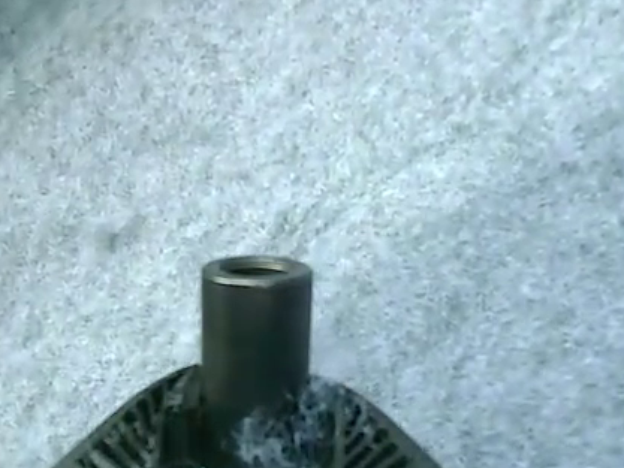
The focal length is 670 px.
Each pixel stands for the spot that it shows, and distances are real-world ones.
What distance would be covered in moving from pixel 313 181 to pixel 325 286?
0.031 meters

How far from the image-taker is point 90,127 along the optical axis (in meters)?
0.219

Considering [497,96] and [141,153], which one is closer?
[497,96]

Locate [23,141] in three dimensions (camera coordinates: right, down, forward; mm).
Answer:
(-97, -31, 226)

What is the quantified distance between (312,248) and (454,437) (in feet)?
0.199

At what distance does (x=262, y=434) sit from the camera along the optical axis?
10.9 cm

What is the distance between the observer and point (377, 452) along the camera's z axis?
3.99 inches

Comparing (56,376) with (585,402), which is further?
(56,376)

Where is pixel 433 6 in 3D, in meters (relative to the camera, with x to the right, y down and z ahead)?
(0.034, -0.064, 0.195)

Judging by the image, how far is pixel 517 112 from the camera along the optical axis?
0.179 m

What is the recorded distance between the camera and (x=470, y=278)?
16.9 cm

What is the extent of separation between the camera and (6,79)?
236 mm

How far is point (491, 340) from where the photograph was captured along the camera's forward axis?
16.4cm

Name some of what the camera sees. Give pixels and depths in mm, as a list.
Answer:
- dark sleeve (255, 328): 105 mm

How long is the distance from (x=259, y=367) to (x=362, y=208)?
0.276 feet

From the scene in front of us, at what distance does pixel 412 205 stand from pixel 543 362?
51 millimetres

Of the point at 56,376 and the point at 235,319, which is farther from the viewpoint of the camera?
the point at 56,376

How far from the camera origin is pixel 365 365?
170 millimetres
